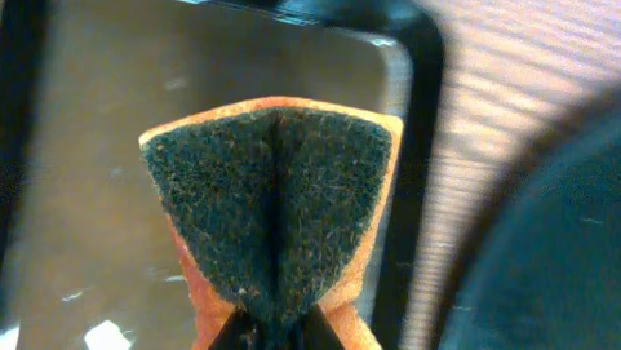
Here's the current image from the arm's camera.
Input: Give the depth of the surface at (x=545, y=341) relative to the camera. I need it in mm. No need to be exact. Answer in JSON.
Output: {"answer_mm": 250}
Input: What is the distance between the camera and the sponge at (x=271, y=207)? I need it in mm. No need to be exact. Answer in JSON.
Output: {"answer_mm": 89}
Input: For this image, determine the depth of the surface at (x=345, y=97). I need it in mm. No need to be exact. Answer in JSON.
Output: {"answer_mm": 216}
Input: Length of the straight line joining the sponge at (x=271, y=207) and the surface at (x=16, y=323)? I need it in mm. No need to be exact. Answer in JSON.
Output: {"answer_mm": 167}
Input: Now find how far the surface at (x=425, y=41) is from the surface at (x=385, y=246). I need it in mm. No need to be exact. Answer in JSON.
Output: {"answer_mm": 100}
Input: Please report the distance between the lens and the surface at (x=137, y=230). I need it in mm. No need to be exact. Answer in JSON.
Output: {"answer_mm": 194}
